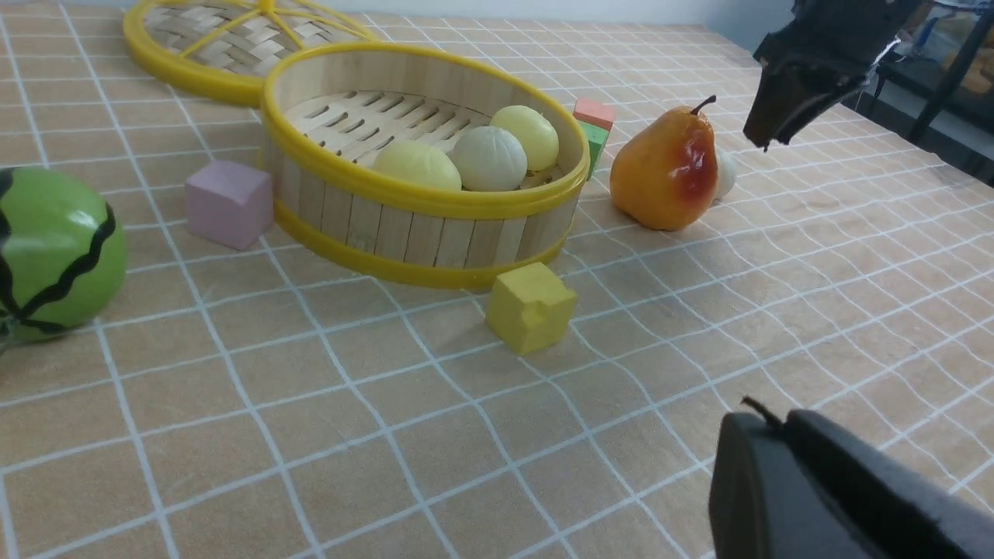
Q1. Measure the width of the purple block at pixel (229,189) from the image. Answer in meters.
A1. Around 0.051 m.

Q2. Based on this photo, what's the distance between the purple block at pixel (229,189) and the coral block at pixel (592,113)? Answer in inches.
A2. Around 13.1 in.

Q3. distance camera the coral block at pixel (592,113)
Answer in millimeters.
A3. Around 613 mm.

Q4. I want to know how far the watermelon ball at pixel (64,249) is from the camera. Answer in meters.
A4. Around 0.291 m.

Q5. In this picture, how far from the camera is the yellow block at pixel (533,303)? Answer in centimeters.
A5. Around 38.7 cm.

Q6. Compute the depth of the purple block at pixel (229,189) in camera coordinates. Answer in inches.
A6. Around 15.5 in.

